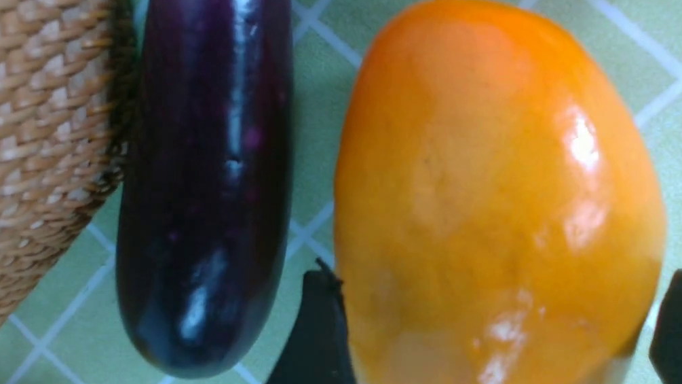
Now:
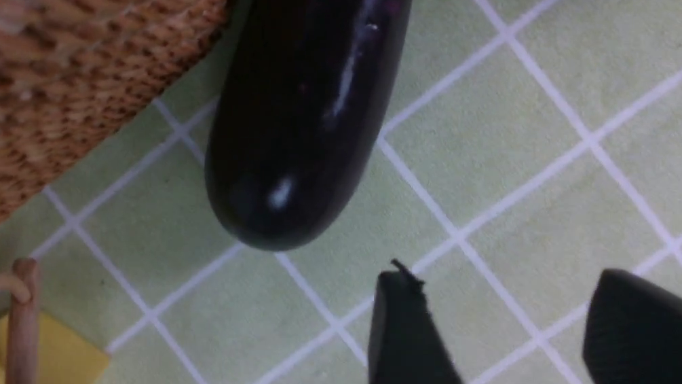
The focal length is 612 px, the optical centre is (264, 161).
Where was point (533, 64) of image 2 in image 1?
hidden
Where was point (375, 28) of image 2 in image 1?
[237, 165]
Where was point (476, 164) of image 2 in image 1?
hidden
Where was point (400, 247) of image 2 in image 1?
hidden
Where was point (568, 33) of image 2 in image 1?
hidden
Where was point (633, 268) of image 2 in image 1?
hidden
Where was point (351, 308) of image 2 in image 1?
out of view
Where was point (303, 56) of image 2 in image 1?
[172, 202]
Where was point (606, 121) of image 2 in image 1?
hidden
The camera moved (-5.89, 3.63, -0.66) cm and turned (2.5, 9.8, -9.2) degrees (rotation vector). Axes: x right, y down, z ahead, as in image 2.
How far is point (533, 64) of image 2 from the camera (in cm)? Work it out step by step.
Match in image 1: hidden, so can't triangulate
Estimated depth ≈ 17.7 cm
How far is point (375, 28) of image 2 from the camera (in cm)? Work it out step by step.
Match in image 1: (237, 165)
Lens distortion: small
With the camera's turn undone = (237, 165) rotated by (-2.5, -9.8, 9.2) degrees = (128, 179)
Parallax in x = 128 - 375 = -247 px
Pixels from centre = 128 - 264 = -136 px
Depth = (focal length · move right - pixels from centre · move ahead) / parallax = (612 · (-5.89) - (-136) · (-0.66)) / (-247) = (-3604.68 - 89.76) / (-247) = -3694.44 / (-247) = 15.0 cm
